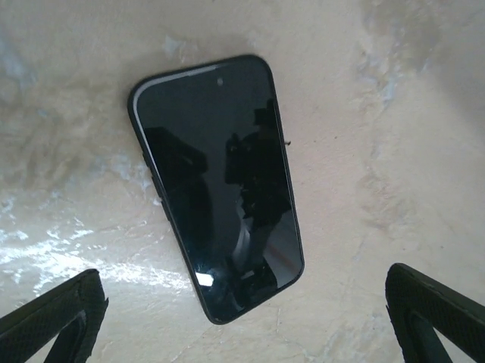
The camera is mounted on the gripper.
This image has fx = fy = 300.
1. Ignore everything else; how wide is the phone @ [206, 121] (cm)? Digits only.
7.6
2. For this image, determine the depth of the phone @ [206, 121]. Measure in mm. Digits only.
147
